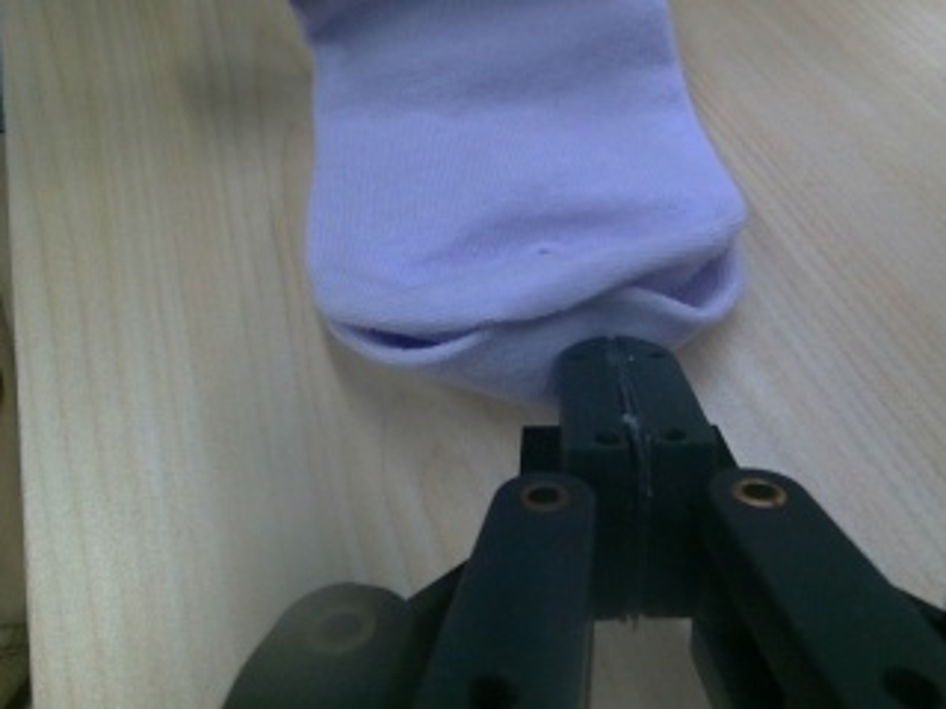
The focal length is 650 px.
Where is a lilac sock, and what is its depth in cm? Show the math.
Position in the image: (527, 205)
Opposite edges: (311, 199), (737, 199)
Apparent size = 737 - 311 = 426 px
Real size ≈ 7.6 cm
Depth = focal length · real size / apparent size = 650 · 7.6 / 426 = 11.6 cm
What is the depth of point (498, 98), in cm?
13.6
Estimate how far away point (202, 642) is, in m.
0.104
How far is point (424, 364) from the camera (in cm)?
9.4
